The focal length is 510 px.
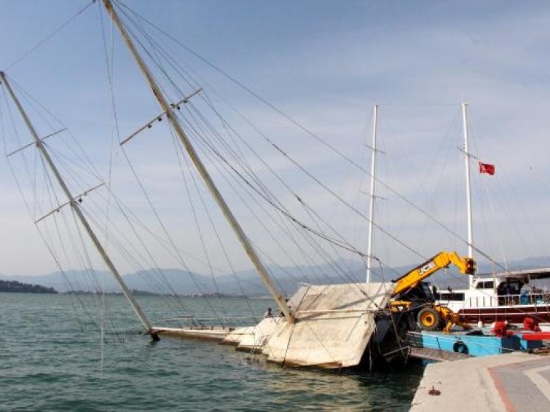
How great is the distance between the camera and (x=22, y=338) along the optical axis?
125 feet

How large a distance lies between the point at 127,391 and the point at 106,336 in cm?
2234

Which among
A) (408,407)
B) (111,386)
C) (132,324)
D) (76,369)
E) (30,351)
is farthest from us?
(132,324)

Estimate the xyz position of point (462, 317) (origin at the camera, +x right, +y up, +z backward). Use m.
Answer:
(14.05, -8.37, -38.27)

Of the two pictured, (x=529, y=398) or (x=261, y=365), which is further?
(x=261, y=365)

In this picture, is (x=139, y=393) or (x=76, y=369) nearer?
(x=139, y=393)

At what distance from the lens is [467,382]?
1329 centimetres

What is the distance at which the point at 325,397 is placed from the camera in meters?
18.5

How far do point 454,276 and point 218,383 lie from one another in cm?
1730

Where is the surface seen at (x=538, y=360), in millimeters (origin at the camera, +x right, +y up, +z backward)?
(8703, -5114, -16951)

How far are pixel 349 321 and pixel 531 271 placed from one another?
20.7m

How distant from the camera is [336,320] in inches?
946

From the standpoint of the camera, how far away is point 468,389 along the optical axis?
1243 cm

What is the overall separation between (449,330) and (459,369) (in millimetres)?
14432

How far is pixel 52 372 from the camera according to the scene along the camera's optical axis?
2380 cm

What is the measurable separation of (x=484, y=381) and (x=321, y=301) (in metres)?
13.8

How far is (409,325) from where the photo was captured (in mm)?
27013

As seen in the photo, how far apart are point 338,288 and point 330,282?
71 cm

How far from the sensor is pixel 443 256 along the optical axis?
95.0ft

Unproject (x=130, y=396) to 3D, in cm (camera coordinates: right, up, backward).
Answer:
(-552, -726, -1923)

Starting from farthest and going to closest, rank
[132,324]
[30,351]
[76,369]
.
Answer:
1. [132,324]
2. [30,351]
3. [76,369]

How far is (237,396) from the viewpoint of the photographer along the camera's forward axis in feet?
63.0

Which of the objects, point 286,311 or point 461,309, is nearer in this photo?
point 286,311
